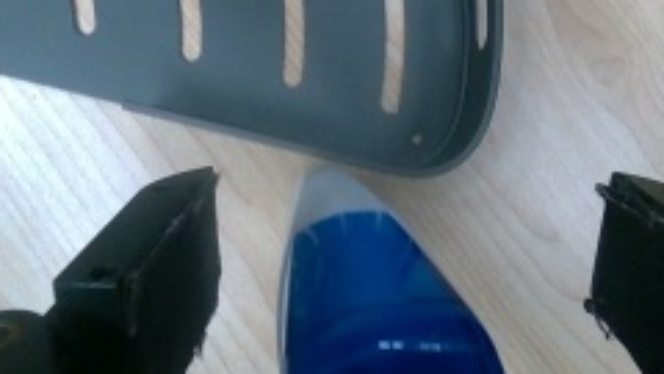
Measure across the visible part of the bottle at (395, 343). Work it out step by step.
True size: about 3.0 cm
Edge pixels: (280, 345), (490, 342)
Size in the image = sqrt((490 - 280)^2 + (345 - 342)^2) = 210 px
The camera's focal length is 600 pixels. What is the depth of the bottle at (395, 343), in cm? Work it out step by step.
Depth = focal length * true size / size in the image = 600 * 3.0 / 210 = 8.6 cm
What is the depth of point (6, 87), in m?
0.231
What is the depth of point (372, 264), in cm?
9.5
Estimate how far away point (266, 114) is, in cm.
23.9
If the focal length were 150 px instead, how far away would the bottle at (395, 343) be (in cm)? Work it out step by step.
Depth = focal length * true size / size in the image = 150 * 3.0 / 210 = 2.1 cm
